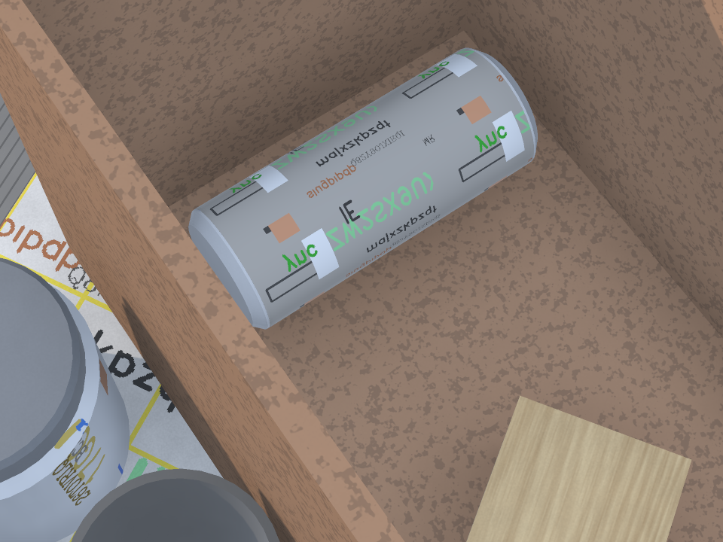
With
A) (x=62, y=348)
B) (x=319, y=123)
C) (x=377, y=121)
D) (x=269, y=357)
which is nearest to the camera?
(x=269, y=357)

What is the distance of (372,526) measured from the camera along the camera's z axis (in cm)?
30.2

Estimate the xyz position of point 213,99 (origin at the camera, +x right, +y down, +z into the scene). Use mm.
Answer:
(-55, -64, 523)

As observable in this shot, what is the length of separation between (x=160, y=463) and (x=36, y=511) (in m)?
0.068

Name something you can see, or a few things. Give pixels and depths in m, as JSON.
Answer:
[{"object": "can", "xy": [365, 185], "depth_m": 0.519}]

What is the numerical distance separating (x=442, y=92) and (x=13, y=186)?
877 mm

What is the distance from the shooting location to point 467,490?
0.527 metres

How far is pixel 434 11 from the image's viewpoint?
57.5 centimetres

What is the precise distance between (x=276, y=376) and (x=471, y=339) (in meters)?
0.243

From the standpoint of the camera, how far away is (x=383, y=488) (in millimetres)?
527

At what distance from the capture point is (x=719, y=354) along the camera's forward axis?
0.549 metres

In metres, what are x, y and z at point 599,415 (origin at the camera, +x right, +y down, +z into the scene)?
(0.091, 0.055, 0.539)

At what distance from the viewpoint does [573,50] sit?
20.76 inches

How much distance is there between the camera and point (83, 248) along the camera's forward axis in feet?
1.664

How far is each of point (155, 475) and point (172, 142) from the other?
15.3cm

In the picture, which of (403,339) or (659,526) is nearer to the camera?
(659,526)

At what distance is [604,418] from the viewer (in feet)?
1.767

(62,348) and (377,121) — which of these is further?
(377,121)
